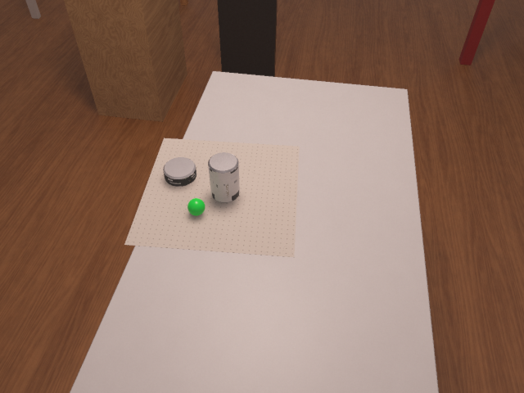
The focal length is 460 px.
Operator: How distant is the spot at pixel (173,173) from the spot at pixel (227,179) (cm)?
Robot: About 16.8 cm
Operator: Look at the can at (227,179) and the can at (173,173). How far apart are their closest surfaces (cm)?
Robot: About 5.8 cm
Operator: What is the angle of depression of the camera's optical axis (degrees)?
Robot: About 46 deg
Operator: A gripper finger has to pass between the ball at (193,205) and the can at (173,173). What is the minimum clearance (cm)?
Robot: About 7.8 cm
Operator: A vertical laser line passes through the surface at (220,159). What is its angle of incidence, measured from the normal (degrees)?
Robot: About 0 deg
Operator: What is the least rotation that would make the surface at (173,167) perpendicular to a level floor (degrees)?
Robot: About 90 deg
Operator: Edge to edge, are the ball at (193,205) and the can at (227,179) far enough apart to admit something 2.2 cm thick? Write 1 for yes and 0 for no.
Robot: 1
